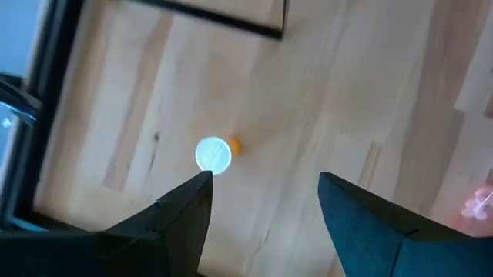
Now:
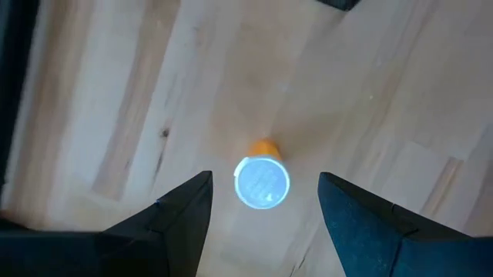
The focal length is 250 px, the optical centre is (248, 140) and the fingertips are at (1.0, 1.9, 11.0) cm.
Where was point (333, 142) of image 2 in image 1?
[279, 136]
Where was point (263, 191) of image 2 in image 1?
[214, 162]
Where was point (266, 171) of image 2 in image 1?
[216, 147]
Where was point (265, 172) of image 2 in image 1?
[215, 148]
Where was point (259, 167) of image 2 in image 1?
[211, 144]
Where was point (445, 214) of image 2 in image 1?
[376, 187]
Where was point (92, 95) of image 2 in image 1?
[104, 112]
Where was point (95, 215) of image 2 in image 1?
[104, 204]
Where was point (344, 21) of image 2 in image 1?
[279, 50]
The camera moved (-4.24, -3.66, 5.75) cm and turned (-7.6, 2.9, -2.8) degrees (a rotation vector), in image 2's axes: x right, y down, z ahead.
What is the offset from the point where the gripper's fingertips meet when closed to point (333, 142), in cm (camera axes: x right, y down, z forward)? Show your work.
Match in image 1: (279, 136)
Lens distortion: small
With the camera's turn undone = (279, 136) rotated by (7.6, -2.9, 2.8) degrees = (267, 104)
Shift in x = 267 - 333 = -66 px
Pixels from centre = 267 - 248 = 19 px
Depth = (focal length · move right - pixels from centre · move ahead) / shift = (250 · (-4.24) - 19 · 5.75) / (-66) = (-1060 - 109.25) / (-66) = -1169.25 / (-66) = 17.7 cm
Right of the camera = (x - centre x) · depth / focal length = (333 - 248) · 17.7 / 250 = 6.0 cm
Down from the camera = (y - centre y) · depth / focal length = (142 - 140) · 17.7 / 250 = 0.1 cm
From the fingertips = (right, down, depth) - fingertips = (6.0, 0.1, 17.7) - (1.0, 1.9, 11.0) = (5.0, -1.8, 6.7) cm
If I closed now, would that point be between the fingertips? no
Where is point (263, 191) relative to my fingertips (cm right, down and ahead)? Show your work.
Match in image 1: (214, 162)
Lens distortion: small
With the camera's turn undone = (214, 162) rotated by (7.6, -2.9, 2.8) degrees = (201, 127)
Shift in y = 127 - 191 = -64 px
Pixels from centre = 127 - 140 = -13 px
Depth = (focal length · move down - pixels from centre · move ahead) / shift = (250 · (-3.66) - (-13) · 5.75) / (-64) = (-915 - (-74.75)) / (-64) = -840.25 / (-64) = 13.1 cm
Right of the camera = (x - centre x) · depth / focal length = (263 - 248) · 13.1 / 250 = 0.8 cm
Down from the camera = (y - centre y) · depth / focal length = (191 - 140) · 13.1 / 250 = 2.7 cm
From the fingertips = (right, down, depth) - fingertips = (0.8, 2.7, 13.1) - (1.0, 1.9, 11.0) = (-0.2, 0.8, 2.1) cm
If I closed now, would that point be between the fingertips? no
